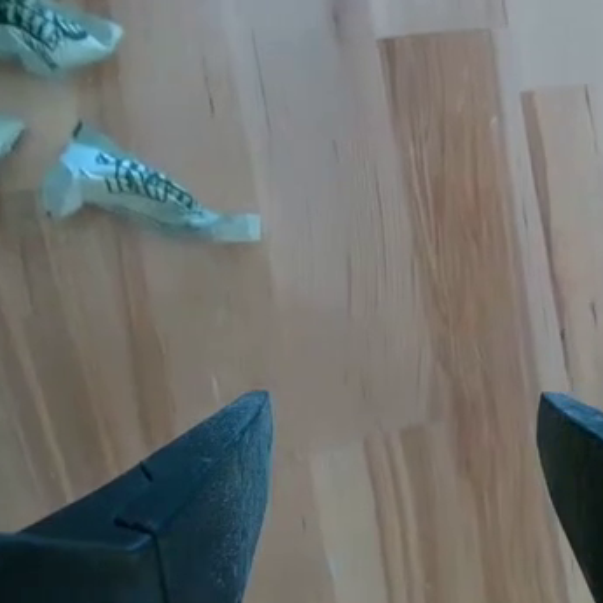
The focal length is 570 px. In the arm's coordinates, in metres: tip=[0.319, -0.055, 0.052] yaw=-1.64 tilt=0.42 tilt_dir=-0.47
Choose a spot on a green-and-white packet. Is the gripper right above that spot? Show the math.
Green-and-white packet: pixel (48, 35)
Spot straight below the gripper: (352, 383)
Offset right in the image ≈ -0.080 m
Offset up in the image ≈ 0.088 m
Image right, in the arm's axes = (cos(yaw), sin(yaw)) = (cos(-1.64), sin(-1.64)) = (-0.069, -0.998)
Image up, in the arm's axes = (-sin(yaw), cos(yaw)) = (0.998, -0.069)
Move = offset right × image right + offset up × image up = -0.080 × (-0.069, -0.998) + 0.088 × (0.998, -0.069) = (0.093, 0.074) m
Goal = tip + move = (0.319, -0.055) + (0.093, 0.074) = (0.412, 0.019) m
Distance to move = √(0.093² + 0.074²) = 0.119 m
Lined up (within 0.02 m)? 0.119 ≥ 0.02, so no
